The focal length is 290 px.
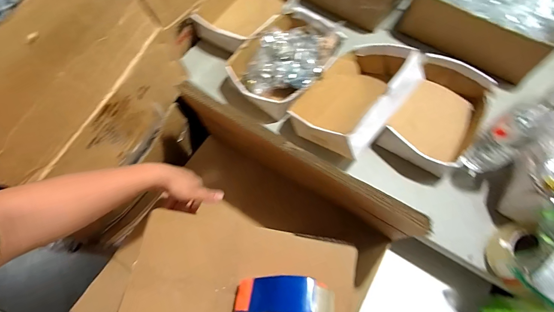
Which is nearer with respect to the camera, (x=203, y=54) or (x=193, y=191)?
(x=193, y=191)

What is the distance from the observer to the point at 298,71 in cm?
63.5

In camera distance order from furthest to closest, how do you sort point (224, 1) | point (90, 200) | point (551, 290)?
point (224, 1) → point (551, 290) → point (90, 200)

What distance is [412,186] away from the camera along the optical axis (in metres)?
0.592

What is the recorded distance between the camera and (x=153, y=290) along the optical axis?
1.607ft

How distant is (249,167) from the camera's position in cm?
71.5

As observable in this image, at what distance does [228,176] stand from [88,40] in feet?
1.233

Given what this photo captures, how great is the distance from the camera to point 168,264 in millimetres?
505

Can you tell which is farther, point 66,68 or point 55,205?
point 66,68

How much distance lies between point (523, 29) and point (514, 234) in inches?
15.78

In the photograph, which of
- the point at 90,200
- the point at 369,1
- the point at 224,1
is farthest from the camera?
the point at 224,1

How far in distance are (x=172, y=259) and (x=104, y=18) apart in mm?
403

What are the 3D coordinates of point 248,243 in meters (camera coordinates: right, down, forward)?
(-0.051, 0.155, 0.524)

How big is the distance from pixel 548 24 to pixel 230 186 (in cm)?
77.3

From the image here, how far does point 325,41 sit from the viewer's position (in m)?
0.660

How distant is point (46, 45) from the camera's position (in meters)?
0.386

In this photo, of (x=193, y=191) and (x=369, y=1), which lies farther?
(x=369, y=1)

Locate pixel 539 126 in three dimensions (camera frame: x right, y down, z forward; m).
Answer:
(0.438, -0.049, 0.489)

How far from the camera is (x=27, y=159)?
43.0 centimetres

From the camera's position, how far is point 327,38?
2.182 ft

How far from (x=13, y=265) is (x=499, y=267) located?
1.694 m

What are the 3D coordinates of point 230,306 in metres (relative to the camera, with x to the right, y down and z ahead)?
(-0.077, 0.245, 0.479)

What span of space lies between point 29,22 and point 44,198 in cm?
21.3
